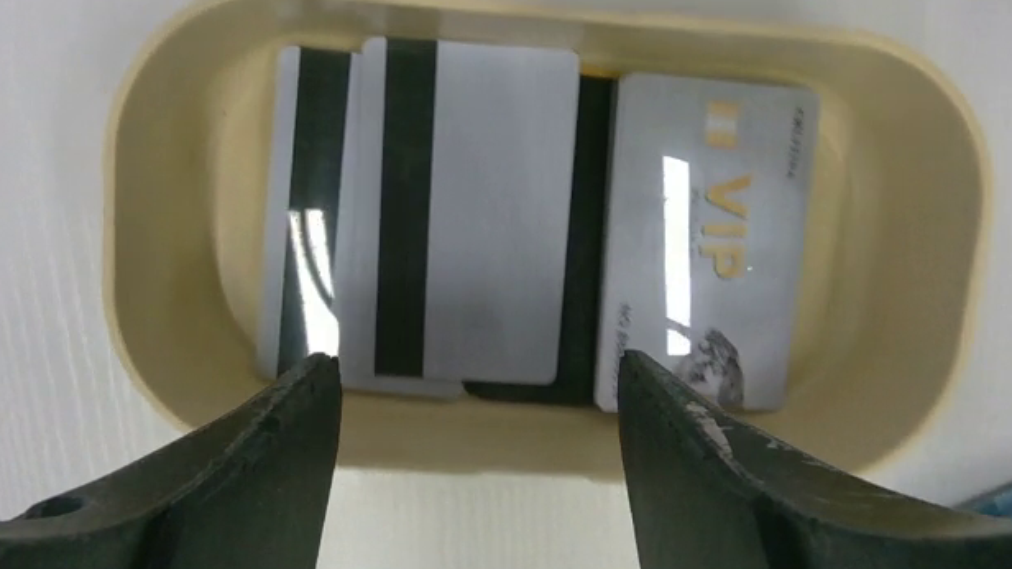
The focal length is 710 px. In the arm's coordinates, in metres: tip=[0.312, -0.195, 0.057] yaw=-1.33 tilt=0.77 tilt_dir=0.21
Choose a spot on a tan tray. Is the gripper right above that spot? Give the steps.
Tan tray: at (897, 203)
Where the gripper would land: (474, 335)
Error right in the picture: about 0.109 m
Error up in the picture: about 0.034 m
Picture right, in the arm's axes = (cos(yaw), sin(yaw)) = (cos(-1.33), sin(-1.33)) = (0.238, -0.971)
Picture up, in the arm's axes = (-sin(yaw), cos(yaw)) = (0.971, 0.238)
Move = error right * picture right + error up * picture up = 0.109 * (0.238, -0.971) + 0.034 * (0.971, 0.238) = (0.059, -0.098) m
Goal = tip + move = (0.312, -0.195) + (0.059, -0.098) = (0.371, -0.293) m
Length of the move = sqrt(0.059^2 + (-0.098)^2) = 0.114 m
Lined up (within 0.02 m)? 0.114 >= 0.02, so no
